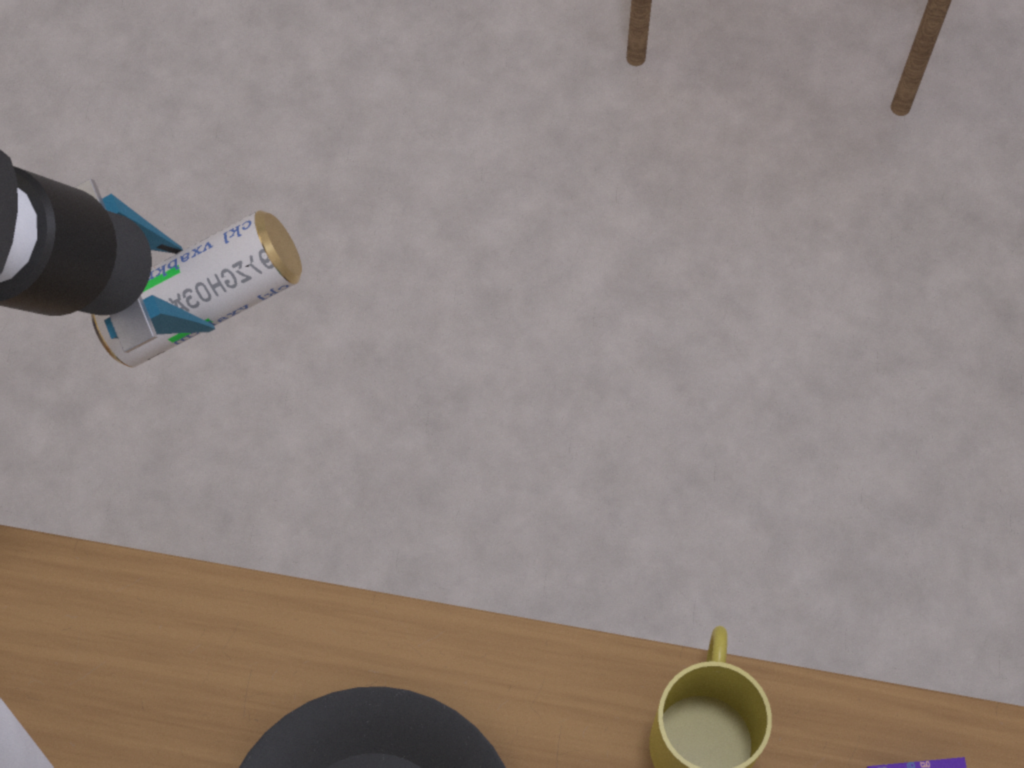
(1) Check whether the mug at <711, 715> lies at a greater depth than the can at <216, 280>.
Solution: yes
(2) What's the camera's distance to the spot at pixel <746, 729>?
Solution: roughly 129 centimeters
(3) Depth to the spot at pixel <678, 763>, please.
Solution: roughly 119 centimeters
